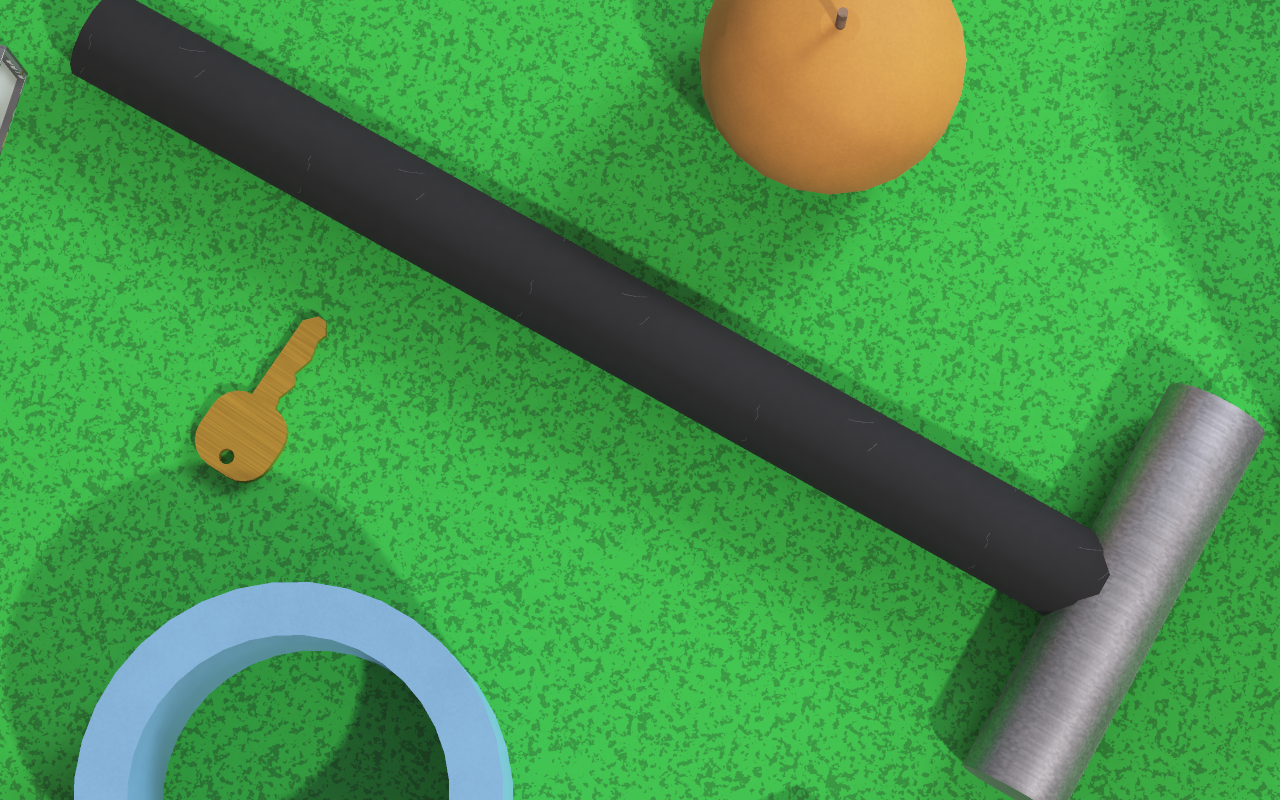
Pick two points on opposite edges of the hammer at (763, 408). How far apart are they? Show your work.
True size ≈ 31.1 cm
Edge pixels: (76, 40), (1163, 623)
Size in the image = √((1163 - 76)² + (623 - 40)²) = 1233 px
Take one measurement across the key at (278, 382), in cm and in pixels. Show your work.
True size ≈ 4.7 cm
Edge pixels: (218, 470), (322, 320)
Size in the image = √((322 - 218)² + (470 - 320)²) = 183 px
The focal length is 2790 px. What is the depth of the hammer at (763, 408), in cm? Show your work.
Depth = focal length × true size / size in the image = 2790 × 31.1 / 1233 = 70.4 cm
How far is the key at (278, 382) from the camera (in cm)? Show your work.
Depth = focal length × true size / size in the image = 2790 × 4.7 / 183 = 71.7 cm
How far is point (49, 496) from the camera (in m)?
0.72
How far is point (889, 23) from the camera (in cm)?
67.3
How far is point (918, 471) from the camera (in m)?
0.69
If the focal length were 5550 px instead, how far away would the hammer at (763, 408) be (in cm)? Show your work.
Depth = focal length × true size / size in the image = 5550 × 31.1 / 1233 = 140.0 cm
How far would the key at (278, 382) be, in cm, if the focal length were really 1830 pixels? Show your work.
Depth = focal length × true size / size in the image = 1830 × 4.7 / 183 = 47.0 cm
